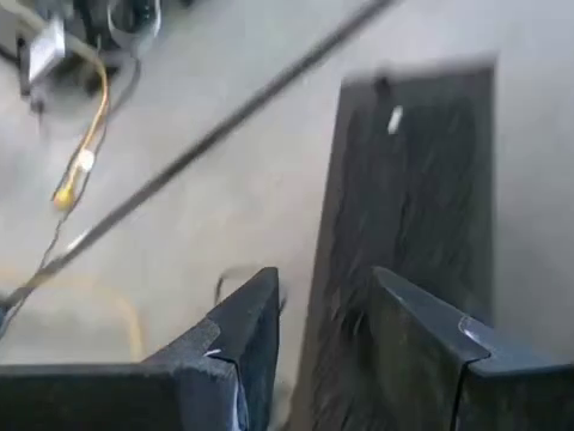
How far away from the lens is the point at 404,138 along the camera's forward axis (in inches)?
23.04

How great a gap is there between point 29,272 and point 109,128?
79.4cm

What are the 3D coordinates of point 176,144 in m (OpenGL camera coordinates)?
(-0.470, 0.301, -1.644)

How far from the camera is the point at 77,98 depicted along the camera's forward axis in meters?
2.177

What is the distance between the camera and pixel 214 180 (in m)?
1.477

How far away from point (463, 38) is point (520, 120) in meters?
0.351

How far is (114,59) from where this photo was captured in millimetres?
2099

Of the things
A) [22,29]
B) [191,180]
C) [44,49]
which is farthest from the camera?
[22,29]

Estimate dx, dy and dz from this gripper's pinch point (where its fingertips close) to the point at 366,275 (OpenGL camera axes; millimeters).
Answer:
(100, -64, -427)

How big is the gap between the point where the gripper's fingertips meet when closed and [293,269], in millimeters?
1100

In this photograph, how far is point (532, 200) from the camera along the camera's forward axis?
971mm

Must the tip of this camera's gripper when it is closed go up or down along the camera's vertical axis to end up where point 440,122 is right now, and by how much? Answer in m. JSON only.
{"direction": "up", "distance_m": 0.156}

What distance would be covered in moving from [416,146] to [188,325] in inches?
40.19

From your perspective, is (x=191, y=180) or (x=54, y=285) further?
(x=54, y=285)

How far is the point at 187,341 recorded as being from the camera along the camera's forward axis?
0.063 meters

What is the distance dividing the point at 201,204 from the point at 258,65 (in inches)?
24.33

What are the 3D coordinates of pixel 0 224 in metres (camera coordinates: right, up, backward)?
(-1.578, -0.050, -2.111)

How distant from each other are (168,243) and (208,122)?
520 millimetres

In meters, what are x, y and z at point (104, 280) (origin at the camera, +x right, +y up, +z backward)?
(-0.746, -0.267, -1.575)

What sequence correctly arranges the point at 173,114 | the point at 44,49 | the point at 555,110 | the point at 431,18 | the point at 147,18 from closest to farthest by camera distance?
the point at 555,110 → the point at 431,18 → the point at 173,114 → the point at 147,18 → the point at 44,49

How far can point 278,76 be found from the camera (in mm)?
1517

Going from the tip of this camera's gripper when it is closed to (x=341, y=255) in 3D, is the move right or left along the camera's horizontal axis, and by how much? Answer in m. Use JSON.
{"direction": "right", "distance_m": 0.069}

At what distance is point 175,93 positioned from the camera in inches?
69.48

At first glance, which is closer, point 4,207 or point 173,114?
point 173,114

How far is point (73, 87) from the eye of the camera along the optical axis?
223.4 centimetres

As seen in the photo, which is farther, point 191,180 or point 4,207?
point 4,207

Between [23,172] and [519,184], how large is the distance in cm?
242.1
